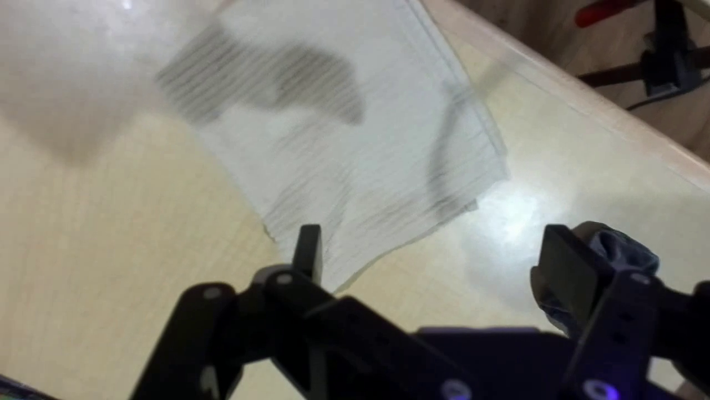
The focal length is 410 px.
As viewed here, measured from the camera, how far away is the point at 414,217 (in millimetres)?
324

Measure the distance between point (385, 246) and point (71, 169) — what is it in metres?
0.257

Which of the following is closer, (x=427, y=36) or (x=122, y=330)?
(x=427, y=36)

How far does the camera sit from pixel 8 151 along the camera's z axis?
32.1cm

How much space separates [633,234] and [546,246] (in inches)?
9.63

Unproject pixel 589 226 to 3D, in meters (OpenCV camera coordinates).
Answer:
(0.193, 0.021, 0.338)

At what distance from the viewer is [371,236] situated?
0.327m

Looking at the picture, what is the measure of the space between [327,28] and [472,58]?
112mm

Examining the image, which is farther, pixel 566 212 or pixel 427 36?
pixel 566 212

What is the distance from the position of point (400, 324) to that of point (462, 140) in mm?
167

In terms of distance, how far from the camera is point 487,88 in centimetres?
31.7

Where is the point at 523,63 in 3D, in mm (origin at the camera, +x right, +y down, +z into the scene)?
(128, -106, 314)

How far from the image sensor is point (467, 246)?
1.121 feet

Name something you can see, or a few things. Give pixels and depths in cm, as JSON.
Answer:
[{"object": "dark scrunchie", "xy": [624, 250], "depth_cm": 33.0}, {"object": "towel", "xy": [383, 145], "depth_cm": 31.4}]

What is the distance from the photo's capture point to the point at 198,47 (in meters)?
0.302

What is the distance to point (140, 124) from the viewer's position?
31.5 cm

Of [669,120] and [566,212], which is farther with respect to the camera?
[669,120]

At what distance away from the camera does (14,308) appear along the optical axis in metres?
0.352
